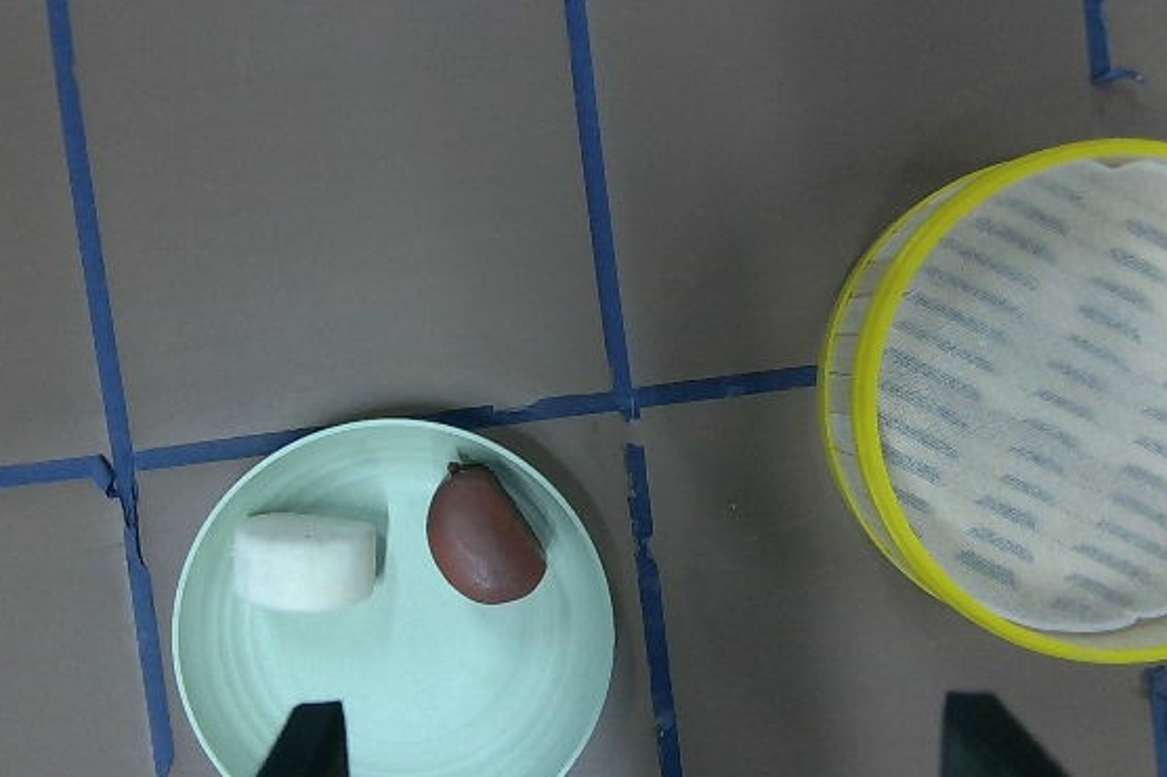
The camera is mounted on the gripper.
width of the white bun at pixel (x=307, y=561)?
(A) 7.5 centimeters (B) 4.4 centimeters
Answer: B
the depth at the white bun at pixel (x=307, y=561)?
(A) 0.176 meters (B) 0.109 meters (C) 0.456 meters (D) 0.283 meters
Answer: C
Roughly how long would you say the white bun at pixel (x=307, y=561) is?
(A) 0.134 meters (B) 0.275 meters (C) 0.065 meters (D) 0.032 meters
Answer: C
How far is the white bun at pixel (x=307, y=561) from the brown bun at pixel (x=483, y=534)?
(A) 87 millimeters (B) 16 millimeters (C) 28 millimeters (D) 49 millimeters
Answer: A
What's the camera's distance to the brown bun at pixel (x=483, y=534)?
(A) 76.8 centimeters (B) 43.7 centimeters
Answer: B
